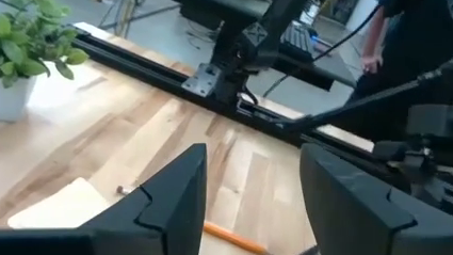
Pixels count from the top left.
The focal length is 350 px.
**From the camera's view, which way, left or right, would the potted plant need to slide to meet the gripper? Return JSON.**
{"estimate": "right"}

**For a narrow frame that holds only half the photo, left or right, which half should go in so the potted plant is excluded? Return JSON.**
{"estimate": "right"}

